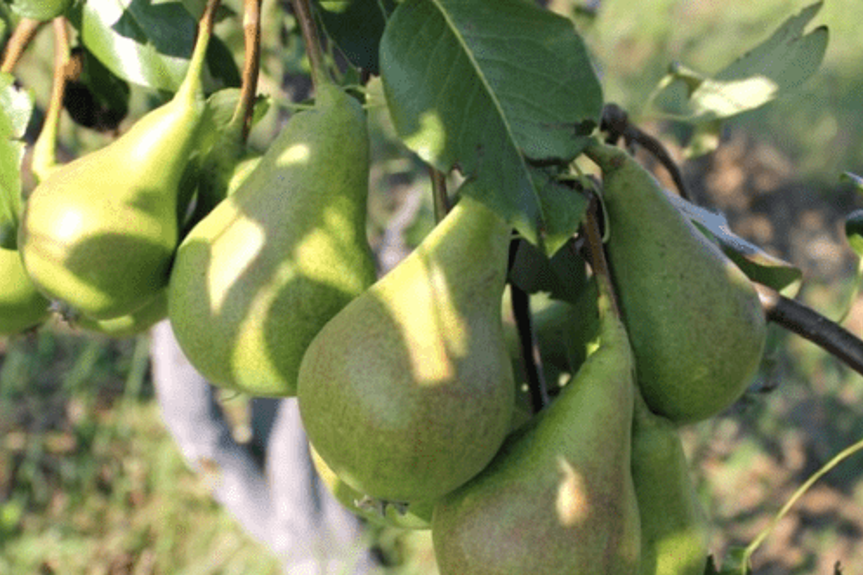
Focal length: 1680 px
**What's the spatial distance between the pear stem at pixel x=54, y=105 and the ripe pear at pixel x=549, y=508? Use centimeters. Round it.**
It's about 24 centimeters.

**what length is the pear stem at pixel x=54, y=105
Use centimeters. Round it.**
around 6 centimeters

